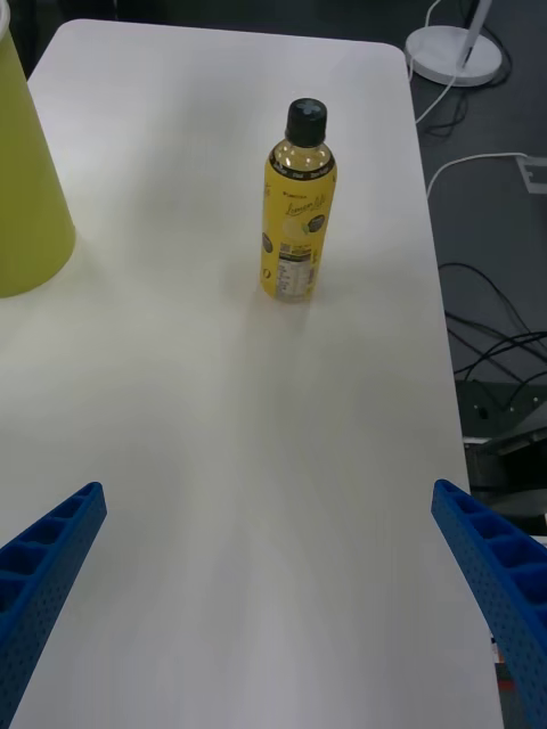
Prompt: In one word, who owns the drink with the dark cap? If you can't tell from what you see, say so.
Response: Unknown

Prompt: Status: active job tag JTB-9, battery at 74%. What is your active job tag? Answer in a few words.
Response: The job tag is JTB-9

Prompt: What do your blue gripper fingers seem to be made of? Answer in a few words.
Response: Flexible plastic or rubber

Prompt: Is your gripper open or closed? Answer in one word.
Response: Open

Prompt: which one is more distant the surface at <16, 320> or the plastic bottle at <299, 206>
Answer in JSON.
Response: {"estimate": "surface at <16, 320>"}

